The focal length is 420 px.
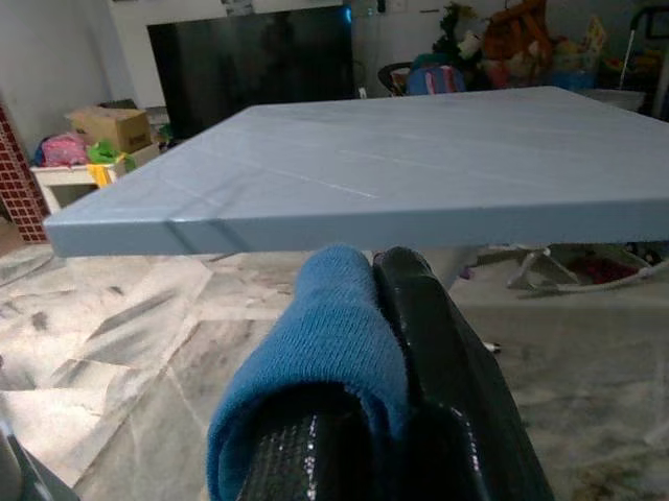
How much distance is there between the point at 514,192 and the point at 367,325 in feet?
1.216

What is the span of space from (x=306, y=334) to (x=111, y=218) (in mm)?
447

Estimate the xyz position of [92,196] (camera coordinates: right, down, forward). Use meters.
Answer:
(-0.292, -0.059, 0.509)

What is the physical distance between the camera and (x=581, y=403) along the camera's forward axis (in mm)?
1019

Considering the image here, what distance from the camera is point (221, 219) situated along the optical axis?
16.52 inches

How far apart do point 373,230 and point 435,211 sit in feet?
0.195

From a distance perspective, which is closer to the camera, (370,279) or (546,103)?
(370,279)

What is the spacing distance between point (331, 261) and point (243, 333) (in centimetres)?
135.7

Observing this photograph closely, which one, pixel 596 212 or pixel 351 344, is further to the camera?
pixel 596 212

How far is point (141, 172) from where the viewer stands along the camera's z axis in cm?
59.9

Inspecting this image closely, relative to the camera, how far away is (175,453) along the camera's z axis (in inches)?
39.26

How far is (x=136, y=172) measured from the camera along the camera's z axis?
1.969 ft

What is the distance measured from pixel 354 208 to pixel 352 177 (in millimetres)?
89

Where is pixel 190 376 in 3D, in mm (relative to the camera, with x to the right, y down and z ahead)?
(-415, 380, 1223)

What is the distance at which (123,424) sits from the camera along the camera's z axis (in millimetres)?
1085

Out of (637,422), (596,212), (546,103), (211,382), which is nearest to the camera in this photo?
(596,212)

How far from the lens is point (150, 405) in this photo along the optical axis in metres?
1.135

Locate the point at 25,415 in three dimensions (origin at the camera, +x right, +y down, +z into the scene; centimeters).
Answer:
(-83.3, 46.1, 114.1)

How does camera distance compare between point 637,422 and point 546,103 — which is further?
point 637,422

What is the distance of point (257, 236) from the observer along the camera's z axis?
422mm

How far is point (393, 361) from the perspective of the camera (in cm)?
6.1

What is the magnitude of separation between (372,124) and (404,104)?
6.87 inches

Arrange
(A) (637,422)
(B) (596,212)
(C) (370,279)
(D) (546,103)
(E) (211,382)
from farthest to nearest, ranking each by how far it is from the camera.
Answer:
(E) (211,382) > (A) (637,422) > (D) (546,103) > (B) (596,212) > (C) (370,279)
